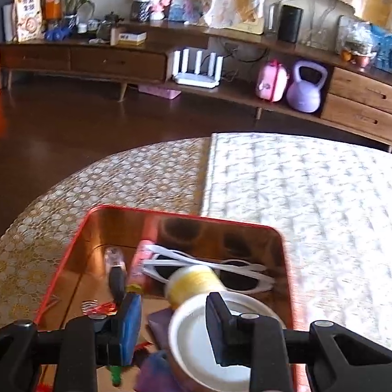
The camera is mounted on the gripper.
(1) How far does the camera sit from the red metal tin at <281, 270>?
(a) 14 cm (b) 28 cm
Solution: b
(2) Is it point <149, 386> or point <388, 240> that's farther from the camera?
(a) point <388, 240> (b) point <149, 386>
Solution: a
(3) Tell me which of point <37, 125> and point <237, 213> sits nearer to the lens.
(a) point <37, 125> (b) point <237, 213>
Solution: b
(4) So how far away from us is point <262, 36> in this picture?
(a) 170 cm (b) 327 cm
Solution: a
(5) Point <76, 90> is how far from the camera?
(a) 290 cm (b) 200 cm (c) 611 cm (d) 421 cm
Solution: b
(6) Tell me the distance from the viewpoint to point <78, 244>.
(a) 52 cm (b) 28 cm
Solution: b
